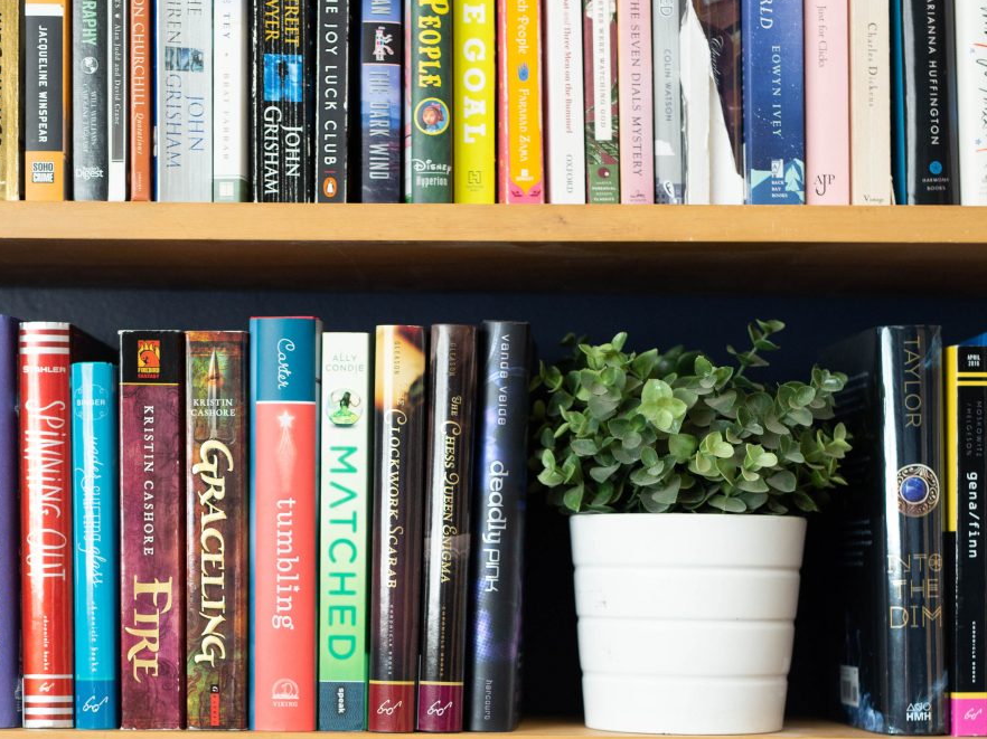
More than 0.08 m wide: is that true of the white ceramic flower pot? (Y/N)
Answer:
Y
